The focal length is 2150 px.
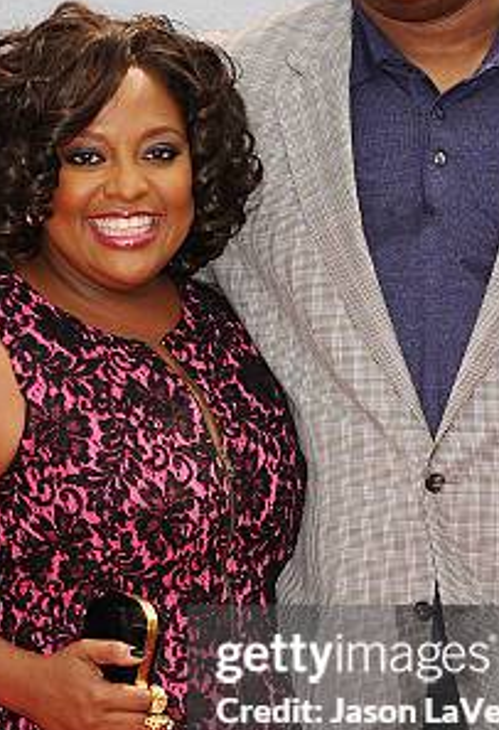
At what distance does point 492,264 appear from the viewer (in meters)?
2.11

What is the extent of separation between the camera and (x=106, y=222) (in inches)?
80.3

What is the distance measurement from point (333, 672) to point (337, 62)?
63cm

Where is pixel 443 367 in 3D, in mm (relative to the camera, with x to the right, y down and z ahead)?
(190, 2, 2107)

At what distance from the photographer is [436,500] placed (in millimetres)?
2096

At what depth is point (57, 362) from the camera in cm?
200

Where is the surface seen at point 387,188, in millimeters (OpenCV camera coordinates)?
(137, -177, 2150)

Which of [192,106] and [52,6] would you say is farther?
[52,6]

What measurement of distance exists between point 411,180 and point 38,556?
1.74 feet

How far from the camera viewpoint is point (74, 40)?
204cm

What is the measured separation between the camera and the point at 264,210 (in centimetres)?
224

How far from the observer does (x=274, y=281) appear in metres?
2.22

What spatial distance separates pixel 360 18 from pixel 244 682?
0.71m

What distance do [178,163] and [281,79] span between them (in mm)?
246

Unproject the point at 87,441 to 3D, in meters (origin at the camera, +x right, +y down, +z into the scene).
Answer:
(-0.15, 0.07, 1.97)

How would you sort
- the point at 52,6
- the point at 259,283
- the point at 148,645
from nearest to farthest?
the point at 148,645
the point at 259,283
the point at 52,6

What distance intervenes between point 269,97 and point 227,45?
0.13 meters

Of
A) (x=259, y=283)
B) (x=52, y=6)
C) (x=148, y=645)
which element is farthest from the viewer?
(x=52, y=6)

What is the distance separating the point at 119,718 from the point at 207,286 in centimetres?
54

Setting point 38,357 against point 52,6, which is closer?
point 38,357

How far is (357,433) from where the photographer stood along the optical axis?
6.95ft

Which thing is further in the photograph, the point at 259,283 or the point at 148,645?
the point at 259,283

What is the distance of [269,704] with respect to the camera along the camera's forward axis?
2.11 metres
